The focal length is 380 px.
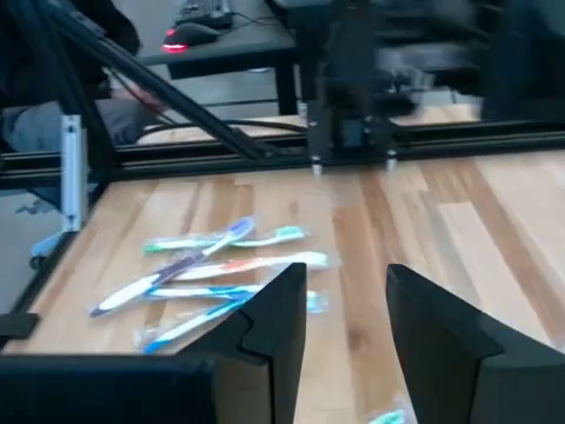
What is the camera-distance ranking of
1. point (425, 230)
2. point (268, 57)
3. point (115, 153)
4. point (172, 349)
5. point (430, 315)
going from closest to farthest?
1. point (430, 315)
2. point (172, 349)
3. point (425, 230)
4. point (115, 153)
5. point (268, 57)

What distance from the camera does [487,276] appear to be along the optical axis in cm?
37.2

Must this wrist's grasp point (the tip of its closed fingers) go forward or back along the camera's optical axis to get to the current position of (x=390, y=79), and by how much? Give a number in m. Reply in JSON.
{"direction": "forward", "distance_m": 0.064}

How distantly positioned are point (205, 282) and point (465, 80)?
0.315 metres

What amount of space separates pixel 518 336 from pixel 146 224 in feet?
1.591

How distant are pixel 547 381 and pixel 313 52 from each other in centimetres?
88.3

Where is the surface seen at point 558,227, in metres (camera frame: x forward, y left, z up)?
(0.412, -0.318, -0.018)

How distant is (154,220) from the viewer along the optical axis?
0.503 metres

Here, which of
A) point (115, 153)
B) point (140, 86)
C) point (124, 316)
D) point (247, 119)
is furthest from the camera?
point (247, 119)

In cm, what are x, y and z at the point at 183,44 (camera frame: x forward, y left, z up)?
(87.9, 22.4, 38.0)

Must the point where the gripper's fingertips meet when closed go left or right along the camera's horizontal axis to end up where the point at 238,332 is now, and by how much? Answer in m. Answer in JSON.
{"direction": "left", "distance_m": 0.026}

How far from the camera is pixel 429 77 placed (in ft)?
0.580

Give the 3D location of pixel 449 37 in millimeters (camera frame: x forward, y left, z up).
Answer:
(169, -77, 81)

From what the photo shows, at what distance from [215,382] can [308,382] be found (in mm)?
304

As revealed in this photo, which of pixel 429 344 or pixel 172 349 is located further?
pixel 172 349

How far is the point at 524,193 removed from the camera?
465mm

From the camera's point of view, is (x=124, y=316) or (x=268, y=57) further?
(x=268, y=57)

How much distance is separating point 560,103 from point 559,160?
45.3 cm

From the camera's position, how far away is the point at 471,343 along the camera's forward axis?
0.060 meters

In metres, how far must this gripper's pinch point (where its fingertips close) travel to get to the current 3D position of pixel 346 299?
0.276

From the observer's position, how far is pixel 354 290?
379 mm

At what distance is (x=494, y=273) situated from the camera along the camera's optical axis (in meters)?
0.374

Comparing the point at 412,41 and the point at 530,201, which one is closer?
the point at 412,41

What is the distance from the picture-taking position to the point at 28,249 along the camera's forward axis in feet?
5.921

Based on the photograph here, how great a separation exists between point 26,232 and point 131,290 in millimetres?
1849

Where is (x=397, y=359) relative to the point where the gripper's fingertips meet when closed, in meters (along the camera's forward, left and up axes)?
(0.208, -0.079, -0.107)

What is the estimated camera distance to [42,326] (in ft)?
1.275
